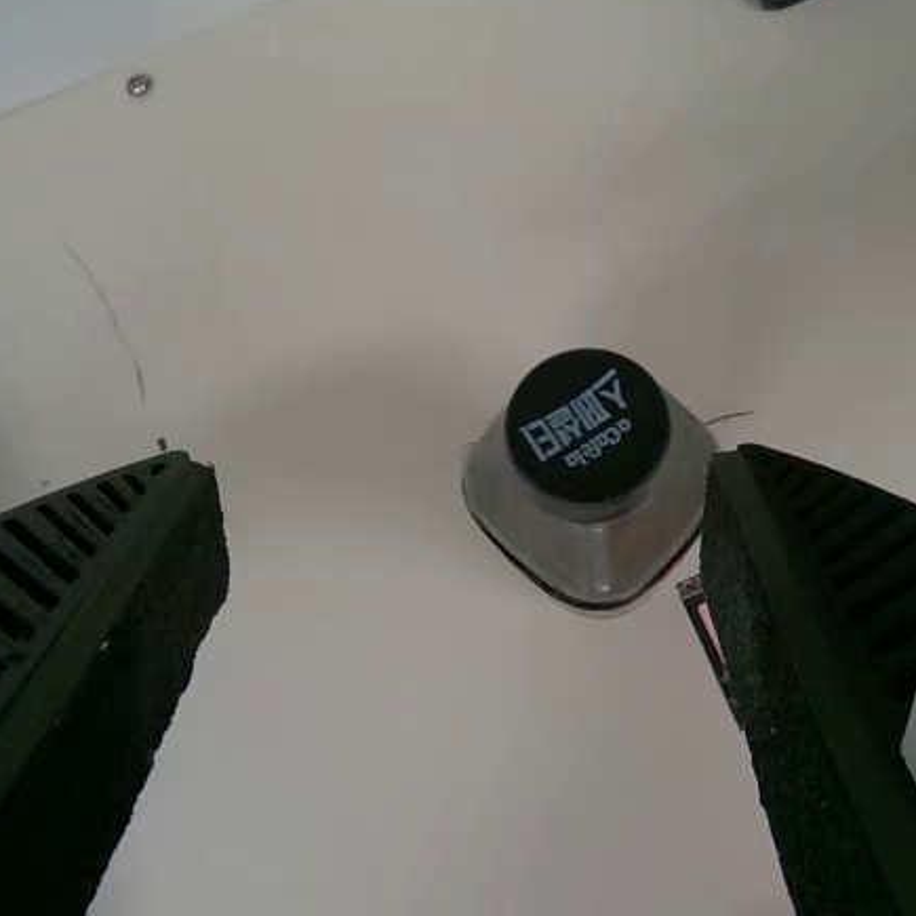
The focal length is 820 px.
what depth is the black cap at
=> 19.2 cm
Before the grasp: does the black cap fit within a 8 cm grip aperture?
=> Yep
